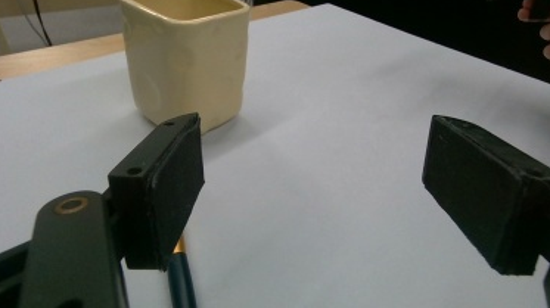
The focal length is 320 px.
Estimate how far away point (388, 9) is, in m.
1.086
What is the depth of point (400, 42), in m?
0.564
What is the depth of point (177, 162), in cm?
7.8
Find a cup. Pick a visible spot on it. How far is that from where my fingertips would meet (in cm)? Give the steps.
Where the fingertips would meet: pixel (310, 136), depth ~ 11.2 cm
Cup: pixel (171, 44), depth ~ 22.9 cm
Forward = object depth - fingertip depth = 22.9 - 11.2 = 11.7 cm
Right of the fingertips ~ -8.9 cm
Down from the fingertips ~ -6.4 cm
Total distance = sqrt(forward**2 + right**2 + down**2) = sqrt(11.7**2 + (-8.9)**2 + (-6.4)**2) = 16.0 cm
